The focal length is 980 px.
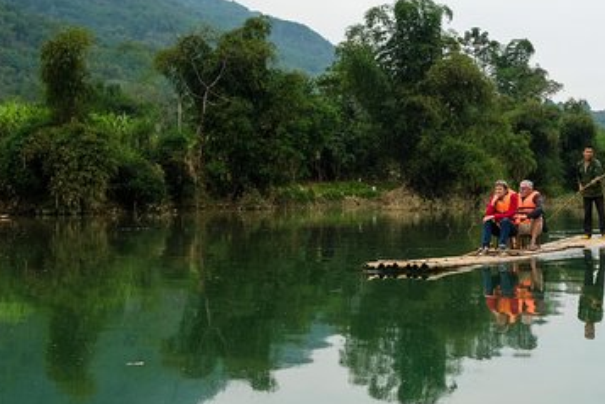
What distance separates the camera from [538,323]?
958 centimetres

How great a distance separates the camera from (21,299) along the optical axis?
1178cm

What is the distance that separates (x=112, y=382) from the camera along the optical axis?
7385 millimetres

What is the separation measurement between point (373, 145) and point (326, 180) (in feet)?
9.11

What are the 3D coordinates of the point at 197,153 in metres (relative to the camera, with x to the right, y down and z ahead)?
(-3.78, -1.75, 36.00)

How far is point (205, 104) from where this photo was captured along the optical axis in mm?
36445

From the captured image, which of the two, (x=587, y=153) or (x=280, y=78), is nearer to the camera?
(x=587, y=153)

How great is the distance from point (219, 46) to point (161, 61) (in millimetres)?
2140

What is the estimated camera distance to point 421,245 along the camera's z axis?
19.6m

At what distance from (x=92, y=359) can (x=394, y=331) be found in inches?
107

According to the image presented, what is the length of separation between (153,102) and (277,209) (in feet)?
69.3

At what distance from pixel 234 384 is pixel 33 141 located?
25.0 metres

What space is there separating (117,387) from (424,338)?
9.44 feet

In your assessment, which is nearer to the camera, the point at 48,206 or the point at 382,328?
the point at 382,328

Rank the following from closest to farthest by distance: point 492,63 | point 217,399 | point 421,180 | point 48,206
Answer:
point 217,399 < point 48,206 < point 421,180 < point 492,63

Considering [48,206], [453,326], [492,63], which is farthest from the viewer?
[492,63]

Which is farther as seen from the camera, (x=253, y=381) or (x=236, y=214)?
(x=236, y=214)

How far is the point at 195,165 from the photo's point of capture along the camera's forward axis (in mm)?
35750

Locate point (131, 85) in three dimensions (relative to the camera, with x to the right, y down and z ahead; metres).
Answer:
(-12.00, -8.20, 70.52)

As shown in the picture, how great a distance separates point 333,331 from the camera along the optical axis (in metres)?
9.34

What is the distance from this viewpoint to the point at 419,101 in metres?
40.1

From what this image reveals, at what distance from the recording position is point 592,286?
12351 mm

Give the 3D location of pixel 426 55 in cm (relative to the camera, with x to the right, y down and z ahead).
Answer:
(526, -624, 4135)
